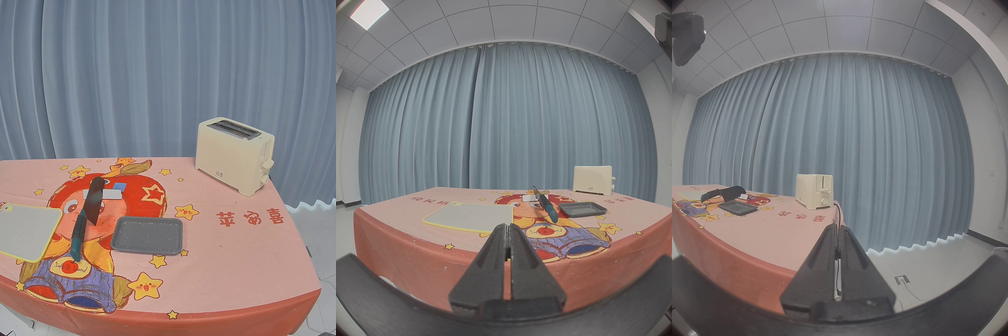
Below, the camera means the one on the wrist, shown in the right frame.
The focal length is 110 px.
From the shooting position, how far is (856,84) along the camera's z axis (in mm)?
1296

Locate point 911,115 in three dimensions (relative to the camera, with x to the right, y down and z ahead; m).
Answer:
(0.941, -0.687, 1.261)

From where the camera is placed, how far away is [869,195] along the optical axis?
1200mm

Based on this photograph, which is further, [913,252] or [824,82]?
[824,82]

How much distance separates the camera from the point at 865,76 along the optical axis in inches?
51.76

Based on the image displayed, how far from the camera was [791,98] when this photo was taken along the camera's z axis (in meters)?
1.289

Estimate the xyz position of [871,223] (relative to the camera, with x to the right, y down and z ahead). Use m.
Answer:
(0.354, 0.626, 1.182)

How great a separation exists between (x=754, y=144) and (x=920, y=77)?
2.690 meters

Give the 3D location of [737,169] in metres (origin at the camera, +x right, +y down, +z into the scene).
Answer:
(-1.427, 0.018, 1.243)

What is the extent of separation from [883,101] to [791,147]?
1269 millimetres

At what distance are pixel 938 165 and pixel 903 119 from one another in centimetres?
76.5

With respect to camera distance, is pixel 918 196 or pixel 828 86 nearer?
pixel 918 196

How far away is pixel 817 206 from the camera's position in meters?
0.493

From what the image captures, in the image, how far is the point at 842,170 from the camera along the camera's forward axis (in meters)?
1.239

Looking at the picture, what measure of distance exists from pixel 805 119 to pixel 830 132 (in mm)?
341

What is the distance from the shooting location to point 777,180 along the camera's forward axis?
1.263 m

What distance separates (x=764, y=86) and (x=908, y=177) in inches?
96.09

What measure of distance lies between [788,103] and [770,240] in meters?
1.591

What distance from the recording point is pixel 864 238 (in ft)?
3.841

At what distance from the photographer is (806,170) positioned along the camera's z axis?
122.2cm
